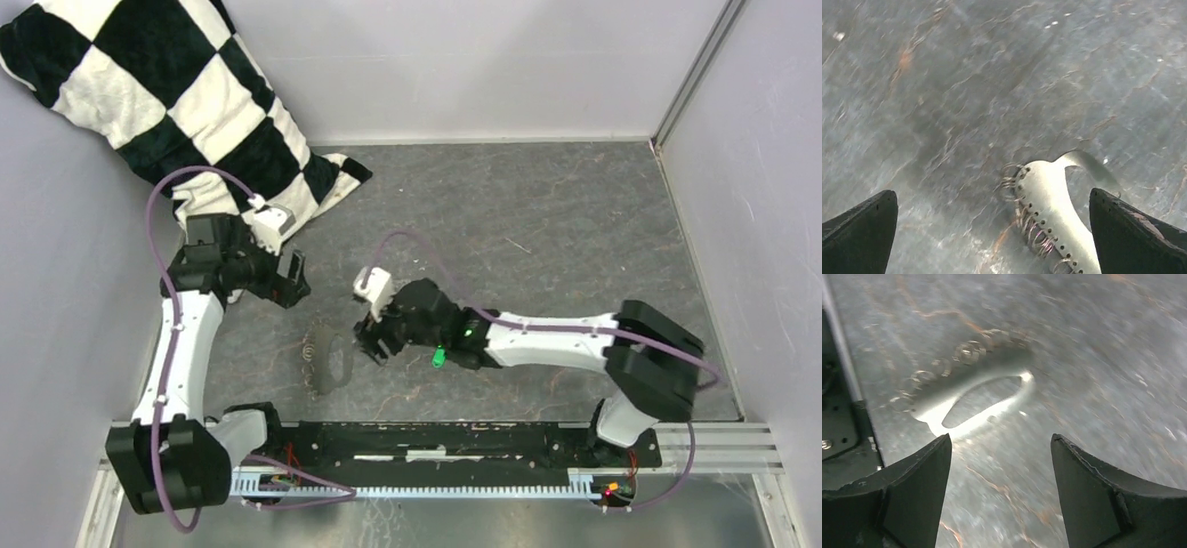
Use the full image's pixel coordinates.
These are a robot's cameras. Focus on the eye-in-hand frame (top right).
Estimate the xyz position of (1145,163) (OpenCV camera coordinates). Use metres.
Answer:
(0.132, 0.025, 0.312)

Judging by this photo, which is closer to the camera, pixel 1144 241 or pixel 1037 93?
pixel 1144 241

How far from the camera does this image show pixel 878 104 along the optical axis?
0.924 ft

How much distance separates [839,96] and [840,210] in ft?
0.320

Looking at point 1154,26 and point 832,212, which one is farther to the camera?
point 1154,26

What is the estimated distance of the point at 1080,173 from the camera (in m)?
0.304

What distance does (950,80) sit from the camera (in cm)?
28.9

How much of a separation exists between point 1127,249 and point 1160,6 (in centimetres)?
27.7

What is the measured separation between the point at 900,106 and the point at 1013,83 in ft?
0.330

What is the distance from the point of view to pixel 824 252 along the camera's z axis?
0.276 ft

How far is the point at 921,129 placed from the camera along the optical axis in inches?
11.27

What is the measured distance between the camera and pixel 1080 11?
0.989ft

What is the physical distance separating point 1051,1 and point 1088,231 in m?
0.210

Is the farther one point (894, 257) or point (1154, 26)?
point (1154, 26)

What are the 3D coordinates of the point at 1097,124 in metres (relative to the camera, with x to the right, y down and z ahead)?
(0.085, -0.011, 0.305)

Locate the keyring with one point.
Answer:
[1053, 215]

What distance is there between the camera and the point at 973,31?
0.290 metres

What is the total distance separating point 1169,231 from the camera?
0.314 feet
